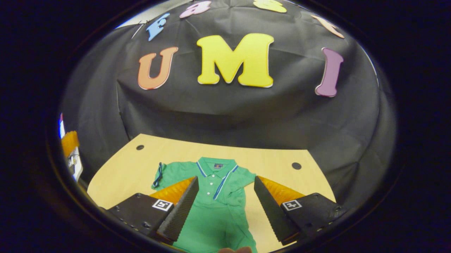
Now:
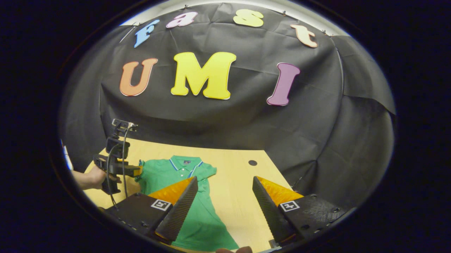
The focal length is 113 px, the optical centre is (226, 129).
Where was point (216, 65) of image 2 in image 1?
[251, 47]
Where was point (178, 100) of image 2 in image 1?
[207, 90]
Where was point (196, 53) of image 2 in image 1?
[223, 36]
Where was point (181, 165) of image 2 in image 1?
[211, 170]
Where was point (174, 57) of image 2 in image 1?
[198, 42]
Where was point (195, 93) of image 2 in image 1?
[228, 81]
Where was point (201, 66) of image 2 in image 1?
[233, 49]
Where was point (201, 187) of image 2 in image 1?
[235, 199]
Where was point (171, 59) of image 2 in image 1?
[194, 45]
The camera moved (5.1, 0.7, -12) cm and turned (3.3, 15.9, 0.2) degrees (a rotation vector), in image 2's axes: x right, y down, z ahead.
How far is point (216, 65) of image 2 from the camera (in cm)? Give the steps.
In image 1: (251, 47)
Lens distortion: too large to triangulate
Estimated depth: about 51.8 cm
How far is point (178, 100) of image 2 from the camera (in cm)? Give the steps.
In image 1: (207, 90)
Lens distortion: too large to triangulate
Estimated depth: about 59.3 cm
